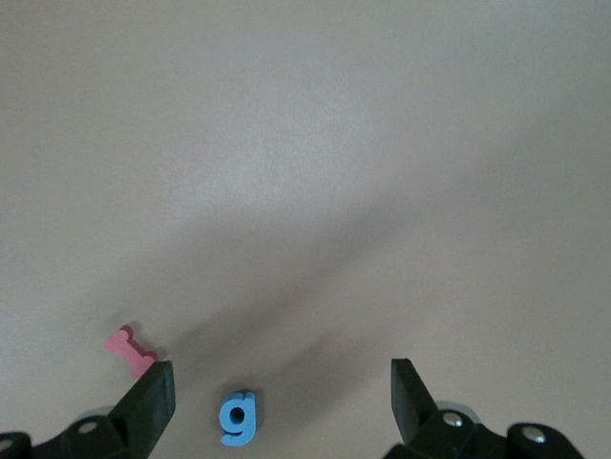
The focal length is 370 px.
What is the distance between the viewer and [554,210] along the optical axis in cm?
26.8

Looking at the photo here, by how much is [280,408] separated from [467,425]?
7.03 inches

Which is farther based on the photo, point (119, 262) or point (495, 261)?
point (495, 261)

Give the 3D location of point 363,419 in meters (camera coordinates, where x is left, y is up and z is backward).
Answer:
(-0.040, -0.134, -0.261)

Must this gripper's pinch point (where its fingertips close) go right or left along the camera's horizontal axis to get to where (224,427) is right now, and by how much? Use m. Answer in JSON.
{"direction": "left", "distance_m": 0.044}

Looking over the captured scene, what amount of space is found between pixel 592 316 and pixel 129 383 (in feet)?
1.11

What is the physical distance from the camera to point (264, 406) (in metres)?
0.25

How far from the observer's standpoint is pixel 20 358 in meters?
0.23

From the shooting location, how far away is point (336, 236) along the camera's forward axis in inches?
9.87

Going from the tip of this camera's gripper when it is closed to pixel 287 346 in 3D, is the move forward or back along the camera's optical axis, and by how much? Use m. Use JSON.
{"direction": "forward", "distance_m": 0.087}

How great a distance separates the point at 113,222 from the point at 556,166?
0.31 metres

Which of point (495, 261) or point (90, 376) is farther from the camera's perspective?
point (495, 261)

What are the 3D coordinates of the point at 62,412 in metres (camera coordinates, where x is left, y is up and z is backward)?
(0.158, -0.117, -0.235)

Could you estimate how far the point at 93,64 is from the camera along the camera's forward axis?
0.737 ft

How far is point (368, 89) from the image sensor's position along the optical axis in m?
0.25

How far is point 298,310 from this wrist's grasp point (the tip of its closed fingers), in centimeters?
8.7

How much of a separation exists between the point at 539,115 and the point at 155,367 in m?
0.29

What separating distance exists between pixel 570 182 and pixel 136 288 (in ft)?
1.03

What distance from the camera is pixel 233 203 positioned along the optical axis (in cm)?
24.1

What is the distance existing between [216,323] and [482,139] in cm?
22.3

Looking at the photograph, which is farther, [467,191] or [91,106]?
[467,191]

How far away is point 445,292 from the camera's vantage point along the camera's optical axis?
263mm

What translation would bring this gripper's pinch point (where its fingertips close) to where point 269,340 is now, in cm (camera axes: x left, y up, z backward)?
(1.5, -1.4, -8.6)

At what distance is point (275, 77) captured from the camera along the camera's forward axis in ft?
0.78

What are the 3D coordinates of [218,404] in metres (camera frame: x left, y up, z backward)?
(0.060, -0.117, -0.248)
